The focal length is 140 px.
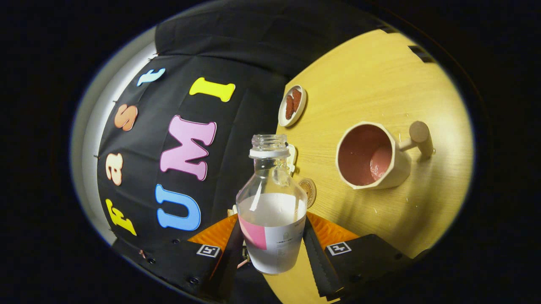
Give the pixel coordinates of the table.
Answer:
(380, 84)

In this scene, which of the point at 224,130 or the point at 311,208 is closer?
the point at 311,208

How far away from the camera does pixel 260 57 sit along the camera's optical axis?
74.4 cm

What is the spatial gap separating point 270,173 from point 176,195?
0.722 m

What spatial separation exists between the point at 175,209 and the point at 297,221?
756mm

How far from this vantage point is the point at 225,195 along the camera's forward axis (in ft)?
2.192

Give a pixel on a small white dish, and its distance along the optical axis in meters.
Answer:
(292, 105), 0.608 meters

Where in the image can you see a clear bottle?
[271,211]

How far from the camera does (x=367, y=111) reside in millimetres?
263

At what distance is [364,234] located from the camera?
0.610 ft

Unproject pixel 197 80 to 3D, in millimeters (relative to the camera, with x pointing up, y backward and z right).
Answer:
(583, -674, -510)

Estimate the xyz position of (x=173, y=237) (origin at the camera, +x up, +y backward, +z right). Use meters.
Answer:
(-0.541, -0.506, -0.596)

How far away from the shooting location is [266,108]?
2.698 feet

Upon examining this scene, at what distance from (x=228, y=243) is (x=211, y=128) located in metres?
0.726

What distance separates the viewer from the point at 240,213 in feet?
0.342

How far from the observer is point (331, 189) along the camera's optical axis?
31.9cm

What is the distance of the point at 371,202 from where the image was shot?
0.207 m

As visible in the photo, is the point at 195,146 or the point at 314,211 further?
the point at 195,146

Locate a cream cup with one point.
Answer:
(372, 156)

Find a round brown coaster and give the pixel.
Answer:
(310, 191)

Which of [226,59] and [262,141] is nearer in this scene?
[262,141]

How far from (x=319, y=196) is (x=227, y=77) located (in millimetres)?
953
